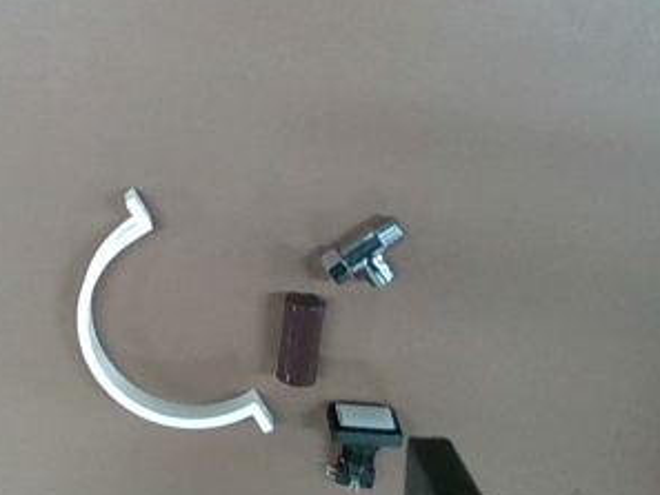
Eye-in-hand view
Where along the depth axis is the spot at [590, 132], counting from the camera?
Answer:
Approximately 25 inches
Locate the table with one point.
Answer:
[145, 458]
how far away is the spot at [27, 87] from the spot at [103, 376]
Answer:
Approximately 8 inches
